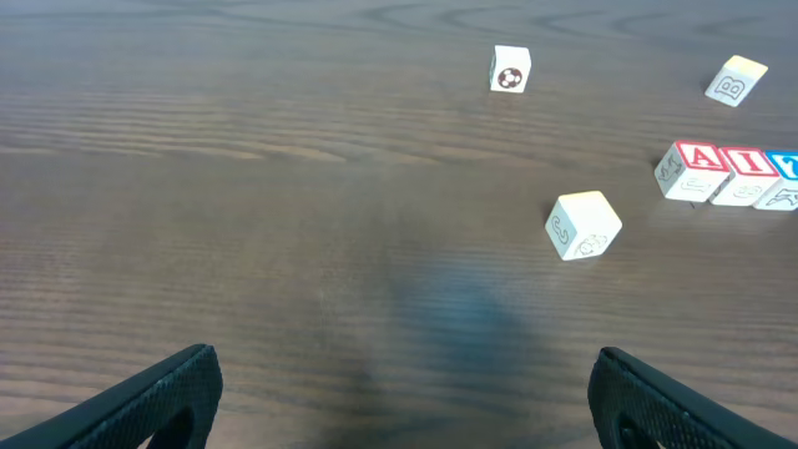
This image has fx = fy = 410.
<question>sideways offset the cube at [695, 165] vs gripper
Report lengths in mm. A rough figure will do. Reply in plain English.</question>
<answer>About 201 mm right.</answer>
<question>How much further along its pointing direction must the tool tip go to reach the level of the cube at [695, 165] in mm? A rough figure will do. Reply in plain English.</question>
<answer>It's 195 mm.</answer>
